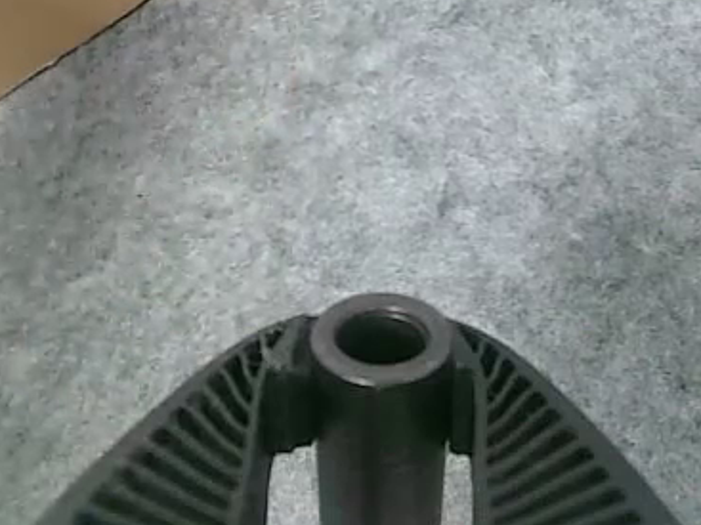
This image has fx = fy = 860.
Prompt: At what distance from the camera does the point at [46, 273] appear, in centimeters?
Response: 29.3 cm

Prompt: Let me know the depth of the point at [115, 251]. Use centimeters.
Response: 28.7 cm

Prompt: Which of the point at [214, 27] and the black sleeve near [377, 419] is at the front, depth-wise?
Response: The black sleeve near [377, 419]

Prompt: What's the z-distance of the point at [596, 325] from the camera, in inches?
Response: 8.9 in

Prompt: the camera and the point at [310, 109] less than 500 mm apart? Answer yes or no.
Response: Yes

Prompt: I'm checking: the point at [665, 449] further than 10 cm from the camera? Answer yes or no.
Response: Yes

